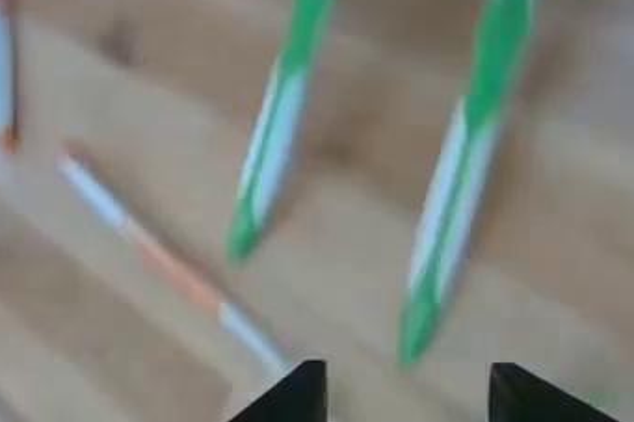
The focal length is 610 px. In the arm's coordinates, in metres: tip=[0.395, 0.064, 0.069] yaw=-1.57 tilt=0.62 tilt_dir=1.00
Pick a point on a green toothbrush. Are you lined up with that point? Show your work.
Green toothbrush: pixel (506, 21)
Going straight down, the gripper lands at: (527, 335)
Gap right in the image ≈ -0.004 m
Gap up in the image ≈ 0.089 m
Image right, in the arm's axes = (cos(yaw), sin(yaw)) = (cos(-1.57), sin(-1.57)) = (0.001, -1.000)
Image up, in the arm's axes = (-sin(yaw), cos(yaw)) = (1.000, 0.001)
Move = gap right × image right + gap up × image up = -0.004 × (0.001, -1.000) + 0.089 × (1.000, 0.001) = (0.089, 0.004) m
Goal = tip + move = (0.395, 0.064) + (0.089, 0.004) = (0.484, 0.068) m
Length of the move = √(0.089² + 0.004²) = 0.089 m
Lined up (within 0.02 m)? 0.089 ≥ 0.02, so no
